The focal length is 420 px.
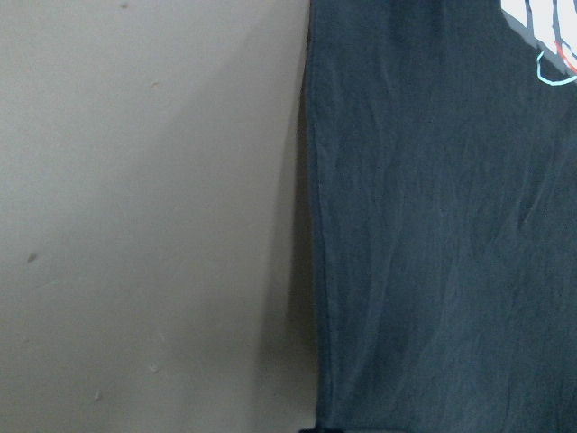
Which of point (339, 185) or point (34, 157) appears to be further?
point (339, 185)

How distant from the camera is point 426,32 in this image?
26.6 centimetres

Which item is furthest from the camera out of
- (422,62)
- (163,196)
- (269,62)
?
(422,62)

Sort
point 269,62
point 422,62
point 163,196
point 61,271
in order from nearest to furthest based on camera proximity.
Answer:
point 61,271 → point 163,196 → point 269,62 → point 422,62

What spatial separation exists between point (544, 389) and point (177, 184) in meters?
0.290

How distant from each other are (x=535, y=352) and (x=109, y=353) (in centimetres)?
28.0

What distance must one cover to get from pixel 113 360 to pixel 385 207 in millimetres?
153

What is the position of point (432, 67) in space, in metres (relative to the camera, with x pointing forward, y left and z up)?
(0.265, -0.091, 0.096)

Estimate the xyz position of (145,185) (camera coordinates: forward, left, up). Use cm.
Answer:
(18.3, 6.3, 1.5)

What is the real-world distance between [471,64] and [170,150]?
0.706 feet

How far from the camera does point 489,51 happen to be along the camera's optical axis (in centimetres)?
29.7

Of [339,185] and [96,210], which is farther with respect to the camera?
[339,185]

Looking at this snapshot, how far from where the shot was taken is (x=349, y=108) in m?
0.232

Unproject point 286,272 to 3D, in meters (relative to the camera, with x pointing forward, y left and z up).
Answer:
(0.205, 0.001, -0.026)

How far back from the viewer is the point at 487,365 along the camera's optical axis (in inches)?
10.57

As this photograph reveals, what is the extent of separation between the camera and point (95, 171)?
17.5cm

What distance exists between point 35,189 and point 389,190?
171 millimetres

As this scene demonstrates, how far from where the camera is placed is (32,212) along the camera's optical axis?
0.533 ft

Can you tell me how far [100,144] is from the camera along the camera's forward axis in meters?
0.177

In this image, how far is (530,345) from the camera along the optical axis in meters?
0.295

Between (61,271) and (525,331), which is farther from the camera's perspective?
(525,331)

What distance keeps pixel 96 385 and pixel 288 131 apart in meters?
0.144

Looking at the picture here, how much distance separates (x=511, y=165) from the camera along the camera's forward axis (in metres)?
0.302
